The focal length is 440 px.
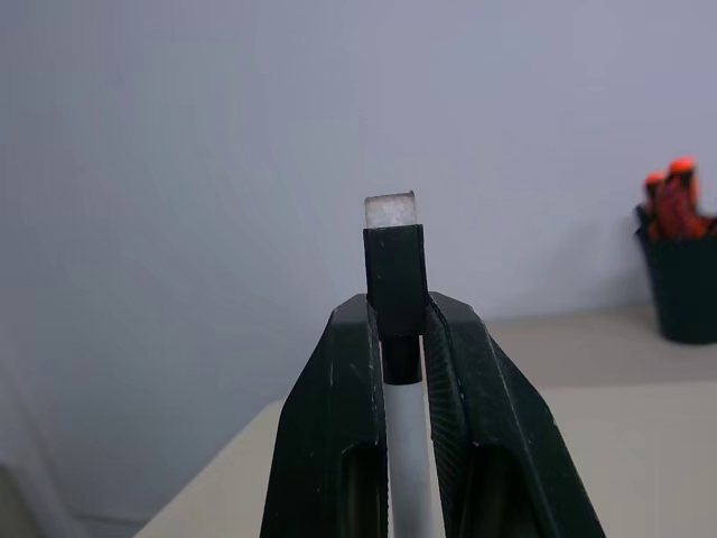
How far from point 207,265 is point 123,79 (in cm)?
35.2

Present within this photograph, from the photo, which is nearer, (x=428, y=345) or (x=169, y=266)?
(x=428, y=345)

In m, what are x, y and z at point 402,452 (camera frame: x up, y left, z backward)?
(-0.042, -0.010, -0.102)

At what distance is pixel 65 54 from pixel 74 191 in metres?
0.238

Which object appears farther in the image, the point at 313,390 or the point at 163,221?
the point at 163,221

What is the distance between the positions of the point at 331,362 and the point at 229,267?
2.477ft

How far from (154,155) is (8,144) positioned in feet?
0.995

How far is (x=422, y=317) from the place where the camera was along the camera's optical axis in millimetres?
94

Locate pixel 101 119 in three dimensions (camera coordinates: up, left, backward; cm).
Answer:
(26.8, 45.6, -77.3)

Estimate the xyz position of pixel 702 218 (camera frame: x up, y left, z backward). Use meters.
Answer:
(0.054, -0.356, -0.450)

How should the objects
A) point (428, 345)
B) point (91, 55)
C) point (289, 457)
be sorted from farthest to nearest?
point (91, 55), point (428, 345), point (289, 457)

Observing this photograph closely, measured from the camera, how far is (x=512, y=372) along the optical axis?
0.070m

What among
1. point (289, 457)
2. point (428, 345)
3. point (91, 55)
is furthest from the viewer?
point (91, 55)

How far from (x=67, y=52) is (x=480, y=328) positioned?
0.952 meters

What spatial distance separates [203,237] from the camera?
2.584 ft

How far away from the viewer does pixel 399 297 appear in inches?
3.76

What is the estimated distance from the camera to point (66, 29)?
0.757 meters

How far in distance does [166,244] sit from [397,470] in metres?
0.796

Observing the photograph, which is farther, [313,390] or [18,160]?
[18,160]

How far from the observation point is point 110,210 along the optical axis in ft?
2.656

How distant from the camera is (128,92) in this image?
29.84 inches

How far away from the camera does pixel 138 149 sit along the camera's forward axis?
0.776 m

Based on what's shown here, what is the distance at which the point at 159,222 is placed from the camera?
31.35 inches
